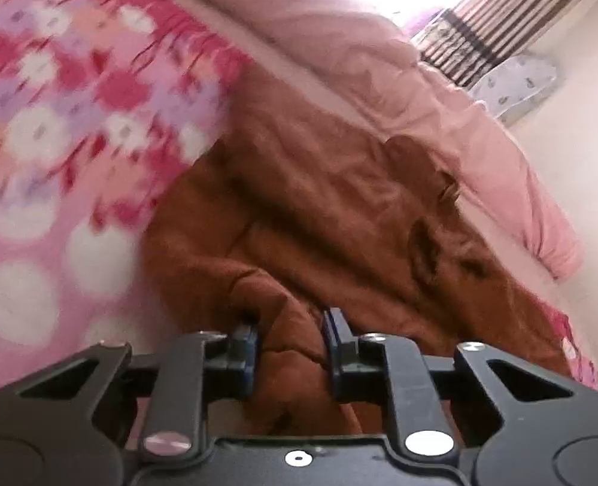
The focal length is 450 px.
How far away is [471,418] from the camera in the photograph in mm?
81

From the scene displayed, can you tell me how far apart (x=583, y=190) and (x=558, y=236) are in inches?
39.75

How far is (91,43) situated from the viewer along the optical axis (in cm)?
35.1

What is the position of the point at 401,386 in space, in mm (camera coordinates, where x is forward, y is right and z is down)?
(79, 19, 27)

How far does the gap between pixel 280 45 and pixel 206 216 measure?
1.954ft

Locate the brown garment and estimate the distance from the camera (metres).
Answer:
[339, 188], 0.406 metres

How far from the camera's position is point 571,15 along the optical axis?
89.71 inches

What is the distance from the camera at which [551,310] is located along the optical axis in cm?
85.5

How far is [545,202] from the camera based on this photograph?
1060 mm

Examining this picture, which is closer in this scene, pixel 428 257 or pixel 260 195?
pixel 260 195

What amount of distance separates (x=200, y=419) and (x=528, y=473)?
0.172 feet

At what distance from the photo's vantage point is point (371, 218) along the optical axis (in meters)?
0.42

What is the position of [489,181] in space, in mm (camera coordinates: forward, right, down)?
(1015, 468, -144)

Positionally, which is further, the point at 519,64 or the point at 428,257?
the point at 519,64

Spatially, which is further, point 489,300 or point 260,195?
point 489,300

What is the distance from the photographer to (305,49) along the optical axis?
0.78 meters

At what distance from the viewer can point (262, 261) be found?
0.28 meters

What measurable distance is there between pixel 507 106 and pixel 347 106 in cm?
203.8
